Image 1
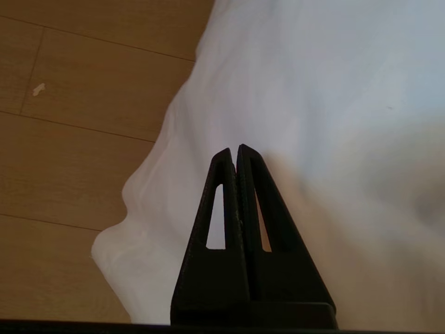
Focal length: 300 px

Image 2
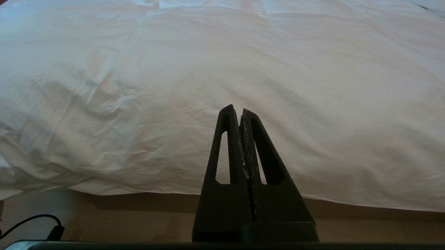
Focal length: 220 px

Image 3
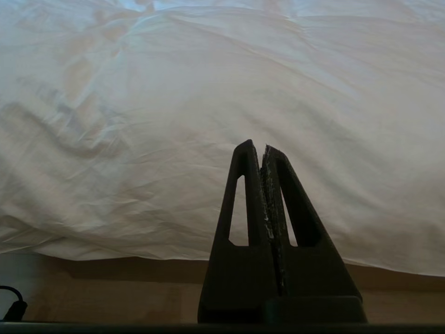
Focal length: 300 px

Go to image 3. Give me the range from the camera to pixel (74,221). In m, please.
About 0.414 metres.
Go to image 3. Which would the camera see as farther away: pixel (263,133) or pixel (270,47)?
Pixel (270,47) is more distant.
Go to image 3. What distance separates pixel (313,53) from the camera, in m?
That's 0.463 metres.
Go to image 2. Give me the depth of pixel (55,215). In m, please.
Roughly 0.772 metres.
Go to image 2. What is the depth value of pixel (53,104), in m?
It's 0.380 metres away.
